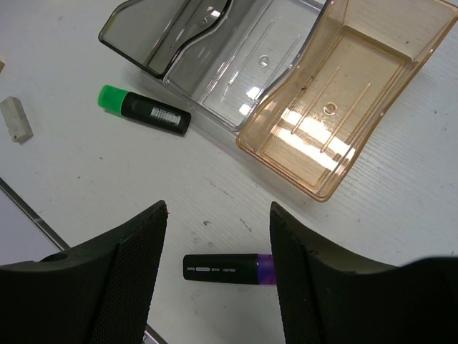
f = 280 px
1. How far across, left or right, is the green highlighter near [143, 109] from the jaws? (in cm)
Roughly 8.4 cm to the left for the green highlighter near [143, 109].
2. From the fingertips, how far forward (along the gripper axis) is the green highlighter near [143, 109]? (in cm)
15.5 cm more.
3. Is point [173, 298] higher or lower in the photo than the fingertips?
Point [173, 298] is lower in the photo.
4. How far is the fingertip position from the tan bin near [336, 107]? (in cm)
Approximately 17.2 cm.
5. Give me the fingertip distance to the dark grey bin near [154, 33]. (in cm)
About 24.3 cm.
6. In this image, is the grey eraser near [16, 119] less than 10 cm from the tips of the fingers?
no
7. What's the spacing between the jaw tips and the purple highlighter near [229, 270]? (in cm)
Around 12.7 cm to the purple highlighter near [229, 270].
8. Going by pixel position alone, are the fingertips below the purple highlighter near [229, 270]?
No.
